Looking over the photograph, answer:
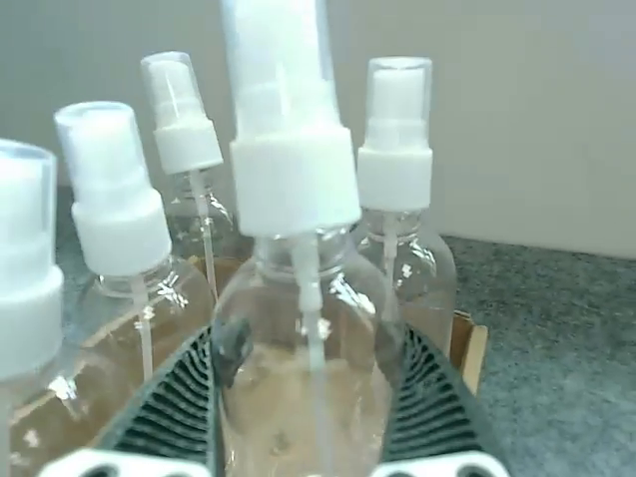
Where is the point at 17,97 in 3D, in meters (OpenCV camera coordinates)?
(-0.271, -0.127, 0.411)

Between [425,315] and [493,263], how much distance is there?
0.17m

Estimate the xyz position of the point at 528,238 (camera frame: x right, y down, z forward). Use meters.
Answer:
(0.145, 0.000, 0.308)

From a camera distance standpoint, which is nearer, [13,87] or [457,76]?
[457,76]

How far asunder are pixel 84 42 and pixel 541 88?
1.096ft

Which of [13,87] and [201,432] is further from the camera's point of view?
[13,87]

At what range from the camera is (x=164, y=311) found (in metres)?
0.13

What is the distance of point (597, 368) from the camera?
21.5 cm

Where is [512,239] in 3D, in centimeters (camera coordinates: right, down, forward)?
(13.6, 0.1, 31.3)

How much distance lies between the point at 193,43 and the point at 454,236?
0.23 metres

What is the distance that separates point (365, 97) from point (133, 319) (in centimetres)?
22.5

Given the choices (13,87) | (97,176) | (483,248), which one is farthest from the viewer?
(13,87)

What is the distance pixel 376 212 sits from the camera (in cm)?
13.6

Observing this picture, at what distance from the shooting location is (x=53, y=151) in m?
0.43

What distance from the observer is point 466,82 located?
0.28 metres

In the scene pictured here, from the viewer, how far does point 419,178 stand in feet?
0.43

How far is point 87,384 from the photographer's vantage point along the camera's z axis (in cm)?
10.7

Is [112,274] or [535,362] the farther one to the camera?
[535,362]

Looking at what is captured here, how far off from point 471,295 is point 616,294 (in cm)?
8.3

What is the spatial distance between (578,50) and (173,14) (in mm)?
261

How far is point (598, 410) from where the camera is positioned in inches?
7.68

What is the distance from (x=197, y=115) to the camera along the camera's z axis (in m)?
0.17

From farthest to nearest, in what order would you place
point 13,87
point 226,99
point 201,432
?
point 13,87 → point 226,99 → point 201,432
